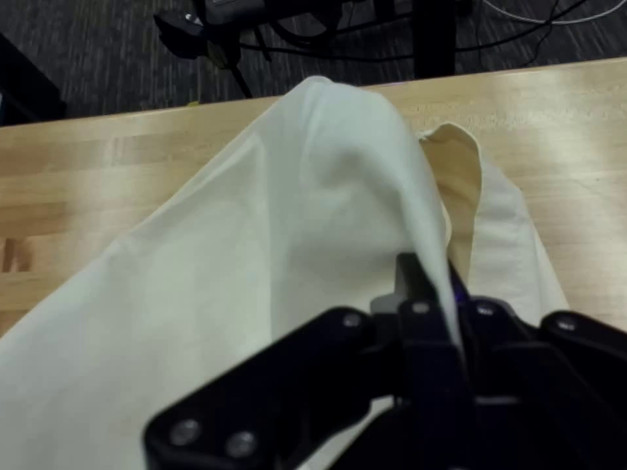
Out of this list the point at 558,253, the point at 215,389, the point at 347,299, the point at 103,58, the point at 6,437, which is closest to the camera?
the point at 215,389

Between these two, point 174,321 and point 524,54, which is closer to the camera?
point 174,321

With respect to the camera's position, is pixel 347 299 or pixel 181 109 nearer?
pixel 347 299

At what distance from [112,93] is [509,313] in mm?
1608

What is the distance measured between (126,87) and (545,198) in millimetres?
1492

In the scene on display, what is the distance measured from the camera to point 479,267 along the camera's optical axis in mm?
213

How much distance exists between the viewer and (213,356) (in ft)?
0.77

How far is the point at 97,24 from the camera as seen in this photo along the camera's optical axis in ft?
5.52

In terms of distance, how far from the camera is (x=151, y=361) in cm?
23.6

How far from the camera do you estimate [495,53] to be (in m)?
1.35

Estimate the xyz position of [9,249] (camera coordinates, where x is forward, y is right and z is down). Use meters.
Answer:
(0.350, -0.213, 0.010)

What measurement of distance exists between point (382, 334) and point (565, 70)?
0.872 ft

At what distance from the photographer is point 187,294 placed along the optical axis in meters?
0.24

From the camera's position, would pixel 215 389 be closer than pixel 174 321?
Yes

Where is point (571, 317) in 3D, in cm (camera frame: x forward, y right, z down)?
(11.9, 6.6, 2.1)

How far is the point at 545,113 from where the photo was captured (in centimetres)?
29.2

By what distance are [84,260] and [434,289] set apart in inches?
10.54

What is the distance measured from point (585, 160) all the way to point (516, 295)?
11.7 centimetres

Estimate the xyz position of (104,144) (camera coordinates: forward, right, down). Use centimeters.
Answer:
(37.1, -15.7, -6.8)

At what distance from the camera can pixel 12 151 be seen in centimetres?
38.9

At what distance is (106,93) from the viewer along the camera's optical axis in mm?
1520

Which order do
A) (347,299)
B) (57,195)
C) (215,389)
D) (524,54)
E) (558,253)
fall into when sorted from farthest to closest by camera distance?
(524,54) > (57,195) > (558,253) > (347,299) > (215,389)
